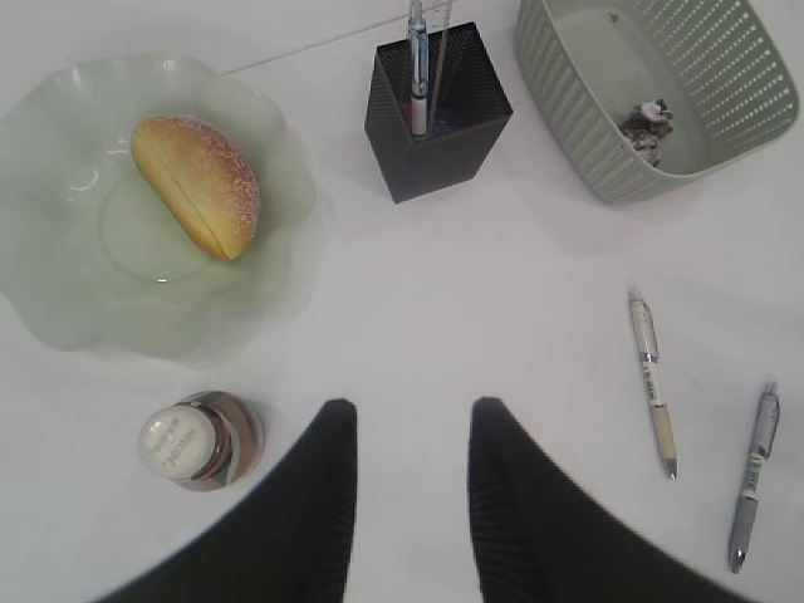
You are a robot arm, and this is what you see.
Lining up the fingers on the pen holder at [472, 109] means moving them 4.7 centimeters right and 2.6 centimeters up.
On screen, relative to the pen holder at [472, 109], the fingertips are lower.
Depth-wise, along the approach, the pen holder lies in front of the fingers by 37.4 centimeters.
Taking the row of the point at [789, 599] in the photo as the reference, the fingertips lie above it.
